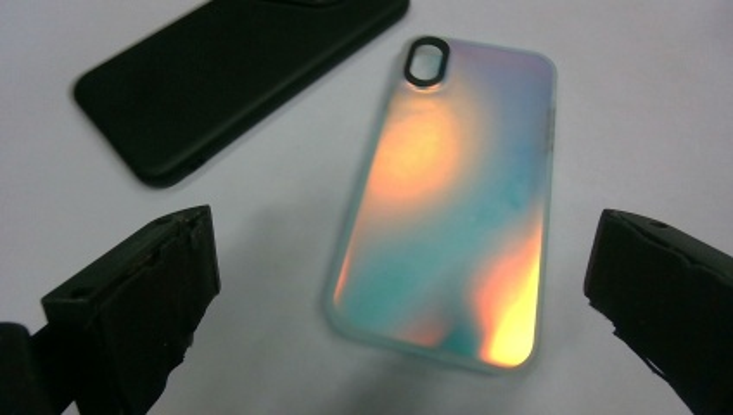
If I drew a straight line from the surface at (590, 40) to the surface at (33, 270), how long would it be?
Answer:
27.4 cm
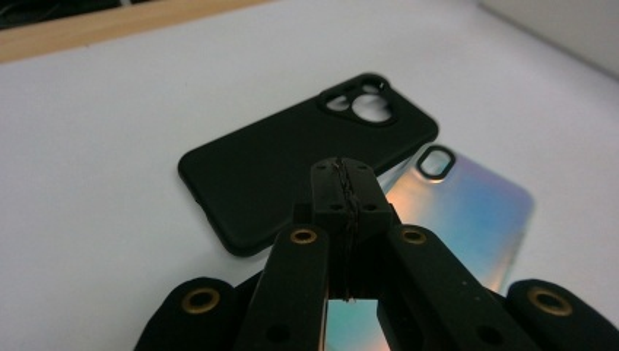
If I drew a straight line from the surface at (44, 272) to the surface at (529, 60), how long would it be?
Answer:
39.5 cm
